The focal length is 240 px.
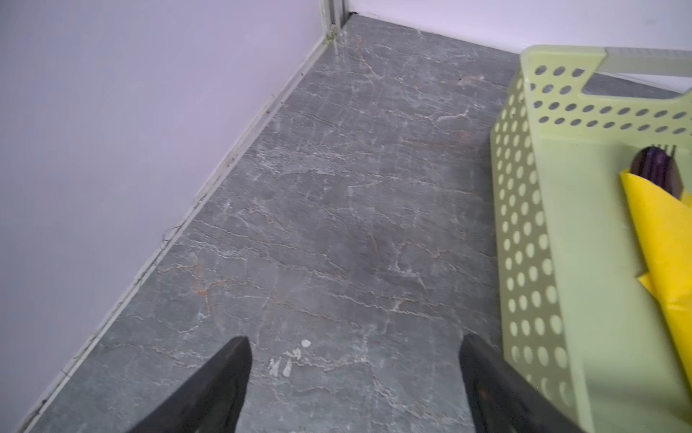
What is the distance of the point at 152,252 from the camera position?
0.26 meters

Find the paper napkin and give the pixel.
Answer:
(662,240)

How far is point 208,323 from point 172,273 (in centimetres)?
6.4

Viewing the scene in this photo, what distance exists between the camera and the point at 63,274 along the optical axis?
0.20m

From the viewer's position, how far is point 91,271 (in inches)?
8.42

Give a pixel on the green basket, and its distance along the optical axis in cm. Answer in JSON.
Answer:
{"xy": [524, 209], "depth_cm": 17.4}

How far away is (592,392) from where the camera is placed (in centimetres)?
17.1

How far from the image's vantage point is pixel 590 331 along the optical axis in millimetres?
186

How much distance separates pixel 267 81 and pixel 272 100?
25 millimetres

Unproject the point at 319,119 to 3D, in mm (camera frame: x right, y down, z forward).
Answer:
(-38, -109, 302)

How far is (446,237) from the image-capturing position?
0.744 ft

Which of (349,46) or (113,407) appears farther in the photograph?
(349,46)

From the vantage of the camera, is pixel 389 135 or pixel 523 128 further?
pixel 389 135

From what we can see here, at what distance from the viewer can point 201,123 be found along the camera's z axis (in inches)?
10.73

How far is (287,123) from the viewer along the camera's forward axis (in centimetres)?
30.4

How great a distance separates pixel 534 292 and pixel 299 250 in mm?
183

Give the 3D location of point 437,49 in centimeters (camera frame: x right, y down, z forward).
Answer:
(12.2, -21.4, 33.9)

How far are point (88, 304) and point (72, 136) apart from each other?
0.14 m

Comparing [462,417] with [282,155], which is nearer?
[462,417]
